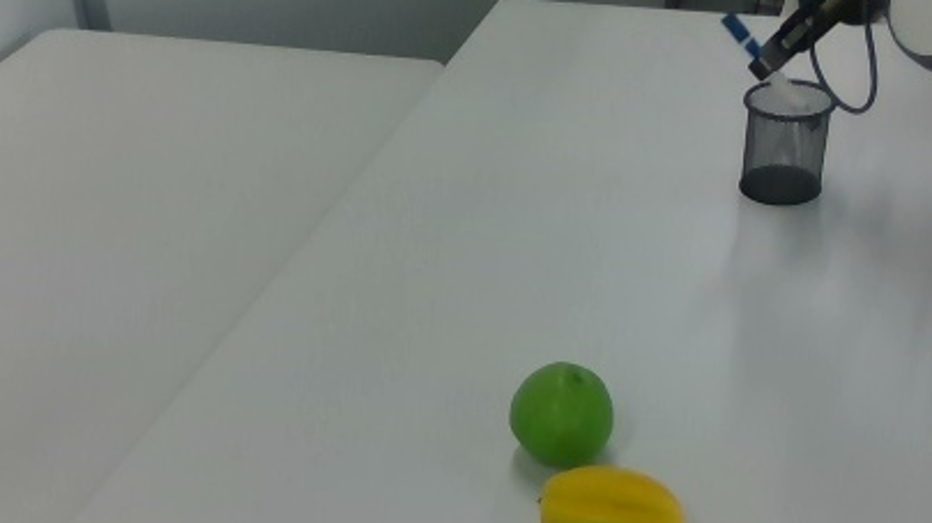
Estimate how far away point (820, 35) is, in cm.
130.9
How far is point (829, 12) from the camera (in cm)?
126.6
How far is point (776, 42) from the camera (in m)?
1.292
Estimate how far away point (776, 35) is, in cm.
129.0
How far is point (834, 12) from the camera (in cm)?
126.4
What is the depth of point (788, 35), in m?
1.288
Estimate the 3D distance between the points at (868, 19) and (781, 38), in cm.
7.7
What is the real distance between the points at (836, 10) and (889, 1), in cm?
15.7
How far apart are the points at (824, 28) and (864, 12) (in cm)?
5.3
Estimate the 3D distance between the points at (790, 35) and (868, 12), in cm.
7.1
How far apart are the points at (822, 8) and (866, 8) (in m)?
0.039
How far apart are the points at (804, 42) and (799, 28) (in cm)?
4.6
